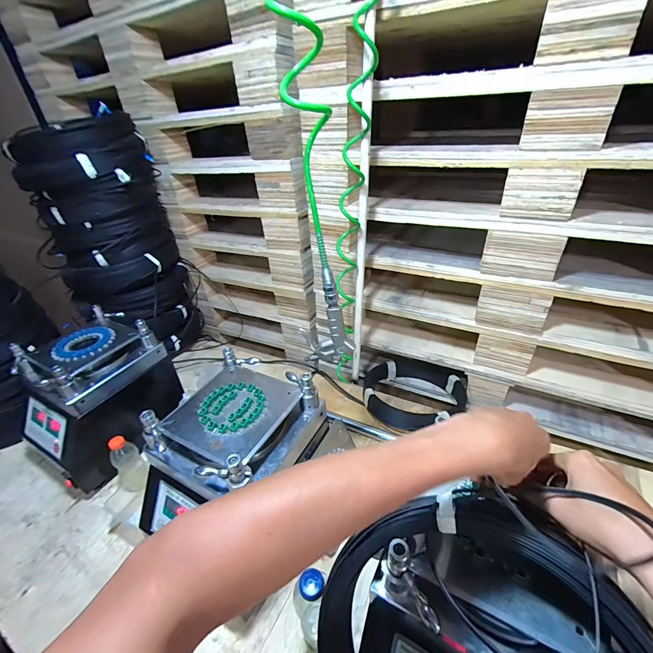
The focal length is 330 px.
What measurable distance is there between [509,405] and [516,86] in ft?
2.40

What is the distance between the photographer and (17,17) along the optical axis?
1060mm

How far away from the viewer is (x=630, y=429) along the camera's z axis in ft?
2.67

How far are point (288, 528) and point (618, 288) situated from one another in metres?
0.74

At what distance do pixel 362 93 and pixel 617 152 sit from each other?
1.459 ft

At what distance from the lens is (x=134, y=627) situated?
171mm

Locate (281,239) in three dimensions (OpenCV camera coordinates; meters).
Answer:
(-0.132, -0.257, 0.973)

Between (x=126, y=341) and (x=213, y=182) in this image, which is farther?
(x=213, y=182)

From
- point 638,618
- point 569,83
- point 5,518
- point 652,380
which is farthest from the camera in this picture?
point 652,380

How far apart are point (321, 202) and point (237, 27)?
1.354ft

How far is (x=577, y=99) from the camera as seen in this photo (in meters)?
0.51

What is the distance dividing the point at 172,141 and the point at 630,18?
3.456 feet

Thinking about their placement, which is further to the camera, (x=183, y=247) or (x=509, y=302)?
(x=183, y=247)

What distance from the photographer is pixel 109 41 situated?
93.4 cm

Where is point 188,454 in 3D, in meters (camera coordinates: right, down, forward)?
(-0.210, 0.195, 0.504)

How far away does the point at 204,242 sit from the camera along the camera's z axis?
3.779ft

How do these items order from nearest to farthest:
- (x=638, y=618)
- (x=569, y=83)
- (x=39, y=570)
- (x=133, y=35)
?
1. (x=638, y=618)
2. (x=569, y=83)
3. (x=39, y=570)
4. (x=133, y=35)

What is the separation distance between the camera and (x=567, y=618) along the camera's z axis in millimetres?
286

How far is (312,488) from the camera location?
226 mm

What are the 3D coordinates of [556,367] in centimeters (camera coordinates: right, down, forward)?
(57.4, 10.3, 82.3)

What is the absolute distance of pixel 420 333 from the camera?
100.8cm

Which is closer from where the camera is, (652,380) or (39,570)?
(39,570)

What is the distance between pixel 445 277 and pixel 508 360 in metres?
0.26
